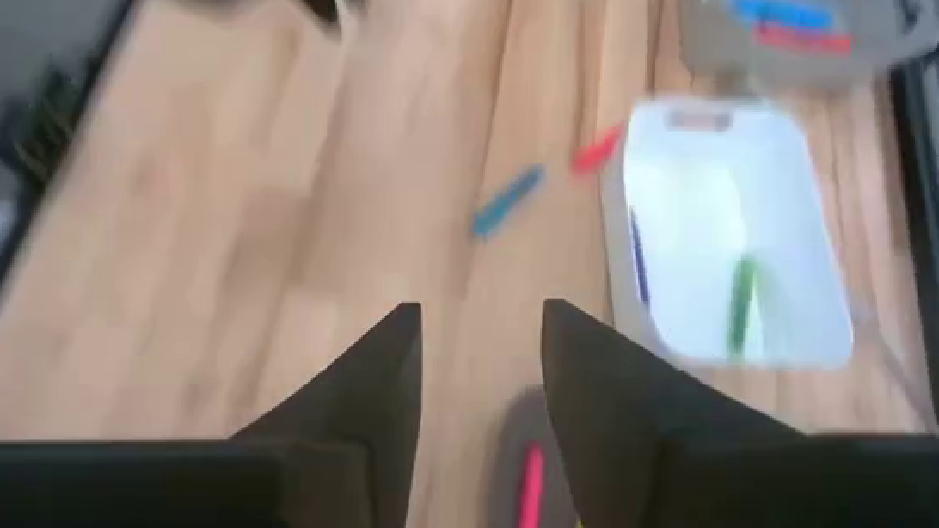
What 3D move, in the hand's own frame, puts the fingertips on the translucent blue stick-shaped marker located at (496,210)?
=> Right 43 mm, down 94 mm, forward 346 mm.
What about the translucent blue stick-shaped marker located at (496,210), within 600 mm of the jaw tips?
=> Yes.
